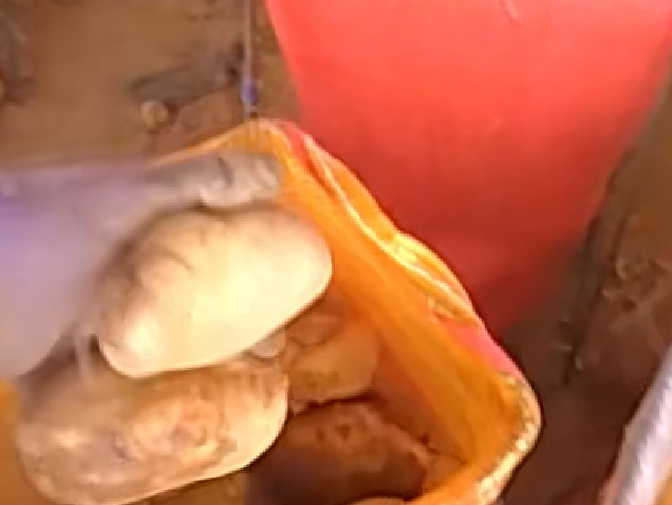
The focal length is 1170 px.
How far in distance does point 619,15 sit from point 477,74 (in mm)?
110

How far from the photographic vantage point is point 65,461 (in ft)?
1.424

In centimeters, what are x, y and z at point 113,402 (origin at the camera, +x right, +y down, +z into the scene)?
(-8.0, 5.4, 43.8)

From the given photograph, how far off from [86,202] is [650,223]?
2.880ft

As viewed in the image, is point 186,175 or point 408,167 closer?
point 186,175

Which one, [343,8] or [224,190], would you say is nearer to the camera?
[224,190]

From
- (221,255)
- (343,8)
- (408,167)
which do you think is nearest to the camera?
(221,255)

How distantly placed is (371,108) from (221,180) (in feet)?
1.357

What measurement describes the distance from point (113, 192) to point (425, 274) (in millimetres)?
141

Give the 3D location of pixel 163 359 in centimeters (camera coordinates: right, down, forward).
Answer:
(-6.0, 3.7, 42.5)

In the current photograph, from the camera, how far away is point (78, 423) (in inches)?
17.06

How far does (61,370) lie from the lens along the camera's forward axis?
445 millimetres

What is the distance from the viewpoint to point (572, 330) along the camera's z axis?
3.699 feet

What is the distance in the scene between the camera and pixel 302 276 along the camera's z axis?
43.3cm

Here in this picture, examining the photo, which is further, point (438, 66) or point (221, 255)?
point (438, 66)

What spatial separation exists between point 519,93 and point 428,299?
0.963ft

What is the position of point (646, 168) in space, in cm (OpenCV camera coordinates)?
(32.1, -8.6, 118.7)

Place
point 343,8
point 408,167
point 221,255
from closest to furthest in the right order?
point 221,255, point 343,8, point 408,167

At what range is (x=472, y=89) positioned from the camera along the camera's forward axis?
2.479 ft

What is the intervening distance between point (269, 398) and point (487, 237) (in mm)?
520

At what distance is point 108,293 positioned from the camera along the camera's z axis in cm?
42.6

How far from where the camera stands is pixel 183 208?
1.369 feet

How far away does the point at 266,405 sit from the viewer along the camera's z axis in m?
0.471
